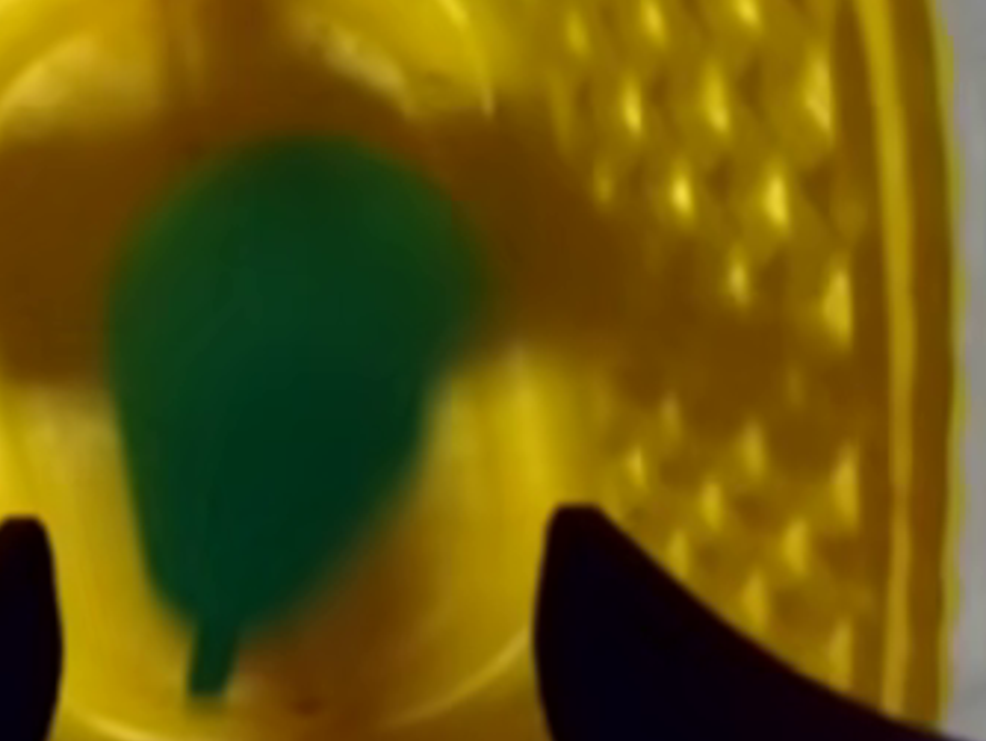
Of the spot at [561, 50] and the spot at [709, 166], the spot at [561, 50] is lower.
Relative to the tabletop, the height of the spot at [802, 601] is 3in.
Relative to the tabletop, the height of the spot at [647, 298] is 1in.
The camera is 9in above the tabletop.
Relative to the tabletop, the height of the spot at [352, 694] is 0in.
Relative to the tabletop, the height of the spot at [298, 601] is 0in.
